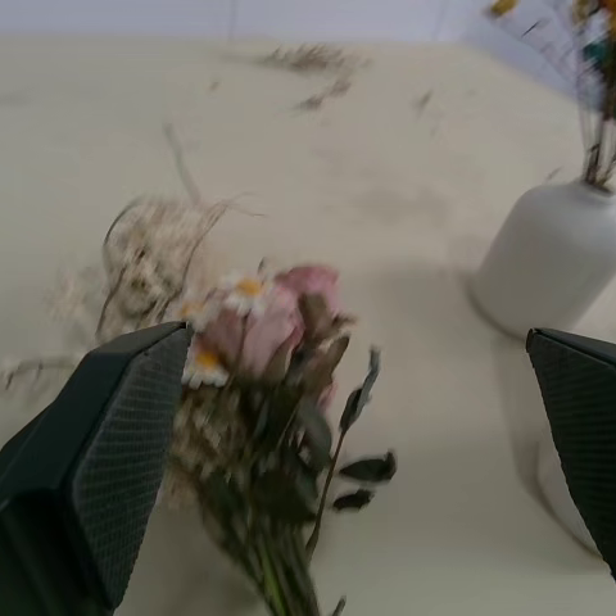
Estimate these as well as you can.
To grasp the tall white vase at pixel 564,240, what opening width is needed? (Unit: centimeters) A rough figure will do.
7

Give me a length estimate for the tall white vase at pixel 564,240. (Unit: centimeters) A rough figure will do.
10

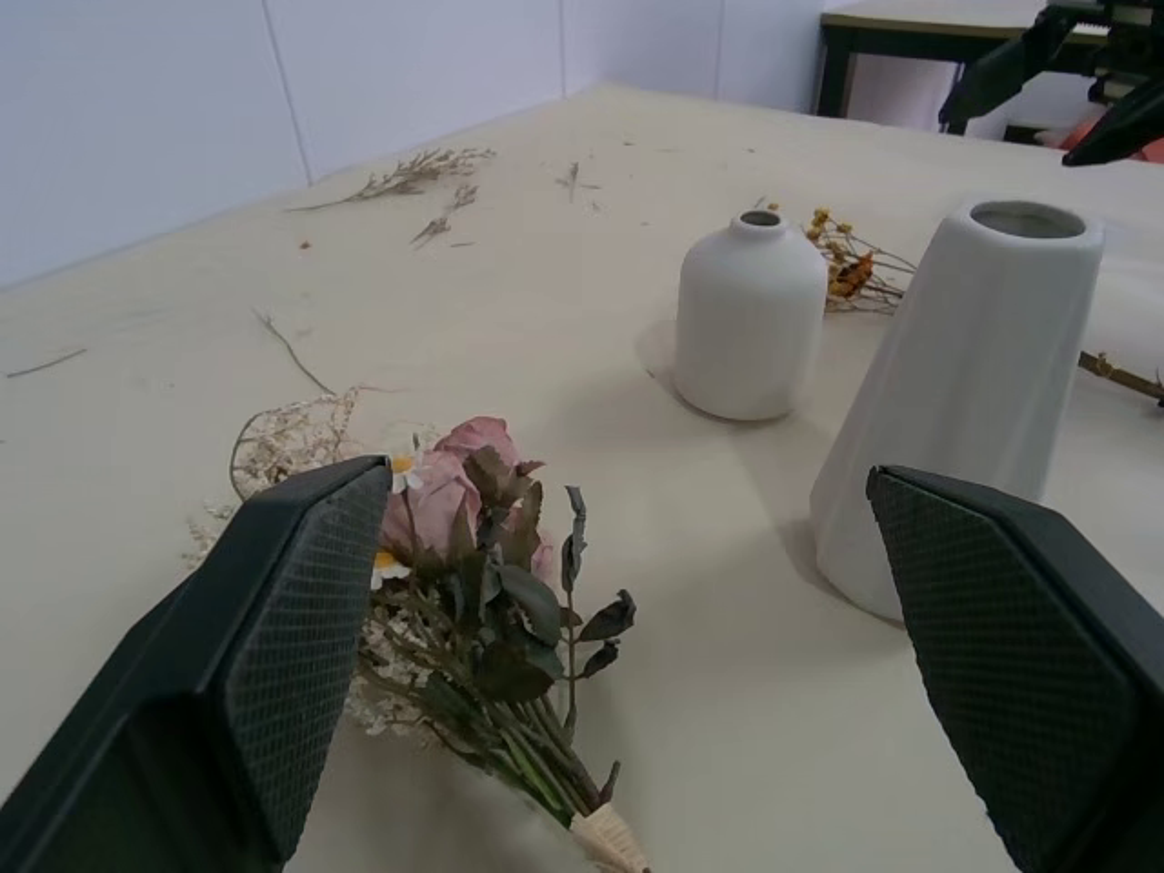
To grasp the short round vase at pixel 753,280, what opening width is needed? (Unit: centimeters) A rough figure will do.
7

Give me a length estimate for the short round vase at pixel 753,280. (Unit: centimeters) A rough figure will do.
10

